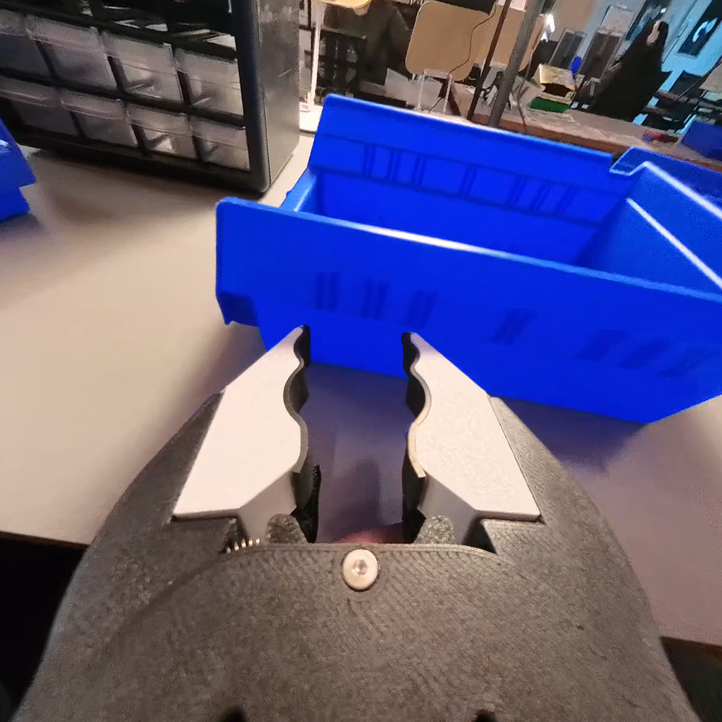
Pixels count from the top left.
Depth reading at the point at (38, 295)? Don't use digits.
Two hundred one millimetres
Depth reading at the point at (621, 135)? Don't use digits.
One thousand five hundred seventy millimetres
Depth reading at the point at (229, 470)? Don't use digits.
Seventy millimetres
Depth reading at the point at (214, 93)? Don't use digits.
Two hundred seventy-six millimetres
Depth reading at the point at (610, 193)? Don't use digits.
Two hundred sixty-nine millimetres
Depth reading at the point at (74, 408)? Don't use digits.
One hundred fifty-eight millimetres
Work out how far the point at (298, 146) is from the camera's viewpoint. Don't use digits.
Four hundred fifty-three millimetres
